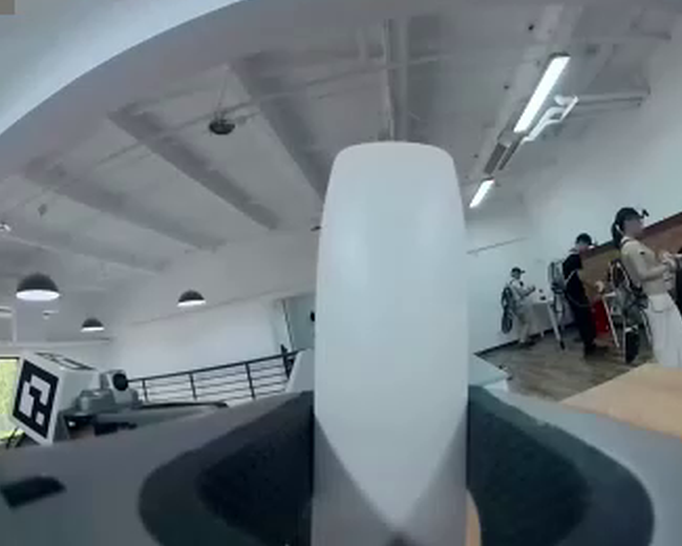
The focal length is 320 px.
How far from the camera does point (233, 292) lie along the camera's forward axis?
595.5cm

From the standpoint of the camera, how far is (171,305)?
6.01 meters

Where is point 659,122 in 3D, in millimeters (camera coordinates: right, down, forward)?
(3412, -1577, 2141)

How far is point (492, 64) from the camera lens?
2550mm

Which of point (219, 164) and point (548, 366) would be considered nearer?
point (548, 366)

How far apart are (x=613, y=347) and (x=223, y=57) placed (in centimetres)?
483.5

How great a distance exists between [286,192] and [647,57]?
5509 mm

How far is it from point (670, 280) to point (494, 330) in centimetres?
327.8

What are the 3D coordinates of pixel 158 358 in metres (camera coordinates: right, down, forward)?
(-3.523, 1.660, 5.805)

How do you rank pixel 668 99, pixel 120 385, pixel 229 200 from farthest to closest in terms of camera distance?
1. pixel 229 200
2. pixel 668 99
3. pixel 120 385

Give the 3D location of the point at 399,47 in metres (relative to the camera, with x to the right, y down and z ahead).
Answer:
(0.446, -1.907, 2.252)

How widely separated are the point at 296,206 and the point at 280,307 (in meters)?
1.92

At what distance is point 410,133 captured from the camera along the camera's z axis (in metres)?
3.82

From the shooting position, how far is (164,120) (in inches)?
120.10

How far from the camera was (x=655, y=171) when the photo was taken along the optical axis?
7.956 ft

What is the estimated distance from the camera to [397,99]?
3.00 metres

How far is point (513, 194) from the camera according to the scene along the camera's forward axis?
5609mm

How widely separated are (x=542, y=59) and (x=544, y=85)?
583 millimetres

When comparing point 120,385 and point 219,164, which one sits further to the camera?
point 219,164

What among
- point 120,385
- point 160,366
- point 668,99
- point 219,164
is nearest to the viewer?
point 120,385

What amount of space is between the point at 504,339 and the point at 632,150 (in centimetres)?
387.9

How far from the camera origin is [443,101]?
318.7cm

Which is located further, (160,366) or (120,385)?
(160,366)
